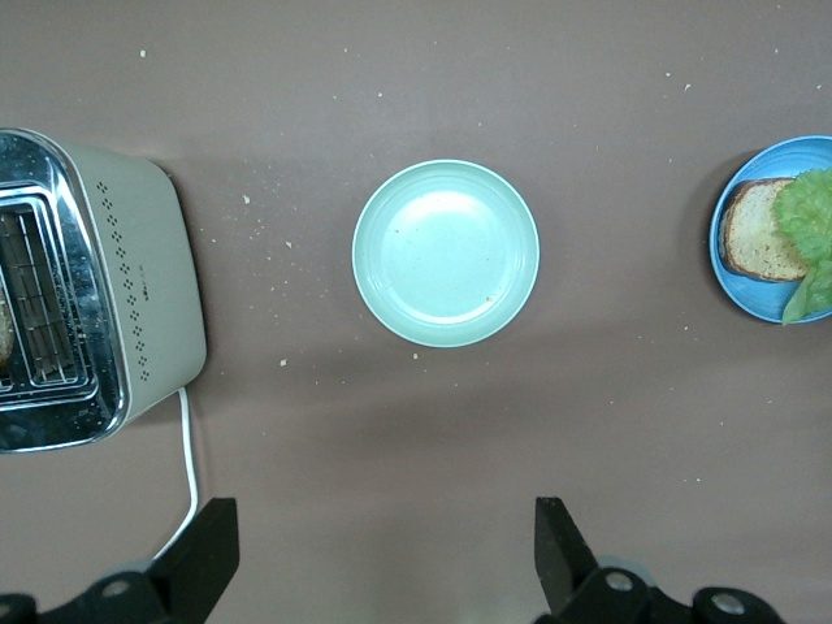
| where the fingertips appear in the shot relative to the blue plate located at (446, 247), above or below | below |
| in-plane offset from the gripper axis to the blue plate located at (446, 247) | right 3.8 cm; up 10.4 cm |
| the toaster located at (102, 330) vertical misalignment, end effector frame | up 3.2 cm |
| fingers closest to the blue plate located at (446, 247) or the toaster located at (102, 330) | the toaster |
